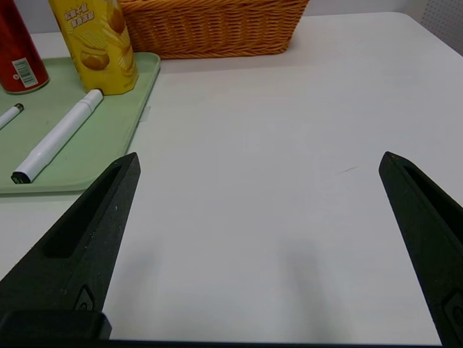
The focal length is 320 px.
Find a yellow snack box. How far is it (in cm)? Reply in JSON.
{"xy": [90, 18], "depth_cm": 31.5}
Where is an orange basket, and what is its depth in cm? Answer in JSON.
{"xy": [178, 28], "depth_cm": 41.2}
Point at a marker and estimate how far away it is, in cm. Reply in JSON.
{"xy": [56, 138], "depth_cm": 29.6}
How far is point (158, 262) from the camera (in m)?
0.21
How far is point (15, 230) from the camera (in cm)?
23.1
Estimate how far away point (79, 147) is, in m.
0.30
